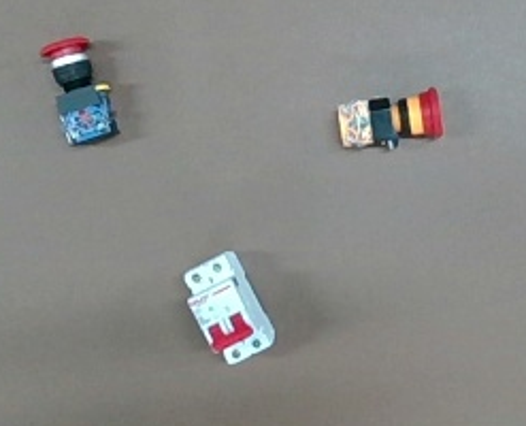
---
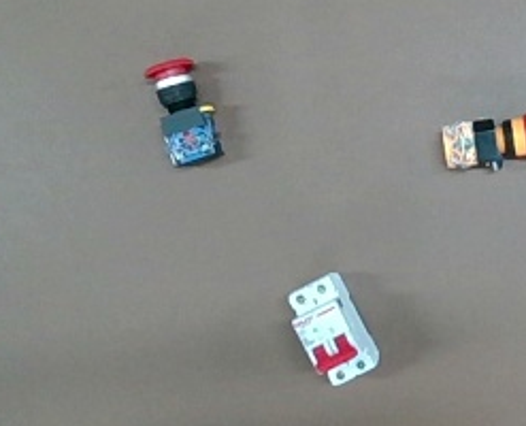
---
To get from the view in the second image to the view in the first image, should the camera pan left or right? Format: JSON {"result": "right"}
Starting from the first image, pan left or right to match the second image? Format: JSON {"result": "left"}
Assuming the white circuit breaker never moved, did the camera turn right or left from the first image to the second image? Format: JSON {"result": "left"}
